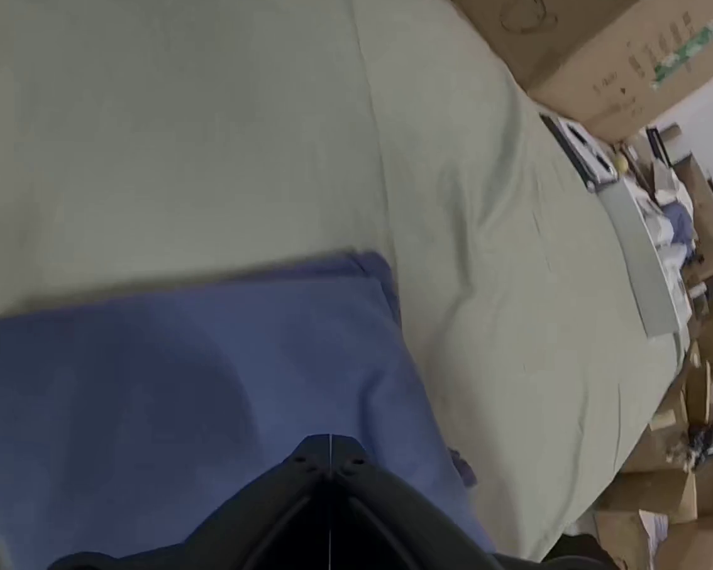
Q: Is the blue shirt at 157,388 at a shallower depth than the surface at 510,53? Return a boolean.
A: true
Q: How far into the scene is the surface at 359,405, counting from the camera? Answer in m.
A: 0.19
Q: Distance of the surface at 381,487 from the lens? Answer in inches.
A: 3
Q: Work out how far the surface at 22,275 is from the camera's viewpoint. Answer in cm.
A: 13
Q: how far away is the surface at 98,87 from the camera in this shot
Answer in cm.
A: 18
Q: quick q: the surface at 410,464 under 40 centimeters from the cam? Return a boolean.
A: true
